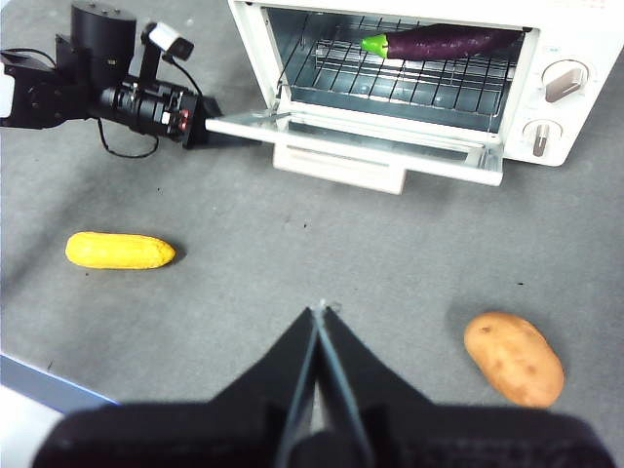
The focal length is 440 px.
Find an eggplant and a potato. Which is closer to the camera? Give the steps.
Eggplant: pixel (444, 41), depth ≈ 50.2 cm
Potato: pixel (514, 358), depth ≈ 38.0 cm
Comparison: 38.0 < 50.2
Answer: potato
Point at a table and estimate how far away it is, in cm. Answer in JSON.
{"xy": [293, 264], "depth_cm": 51.5}
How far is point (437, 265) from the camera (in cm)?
48.8
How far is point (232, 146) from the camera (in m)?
0.609
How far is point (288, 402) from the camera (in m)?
0.080
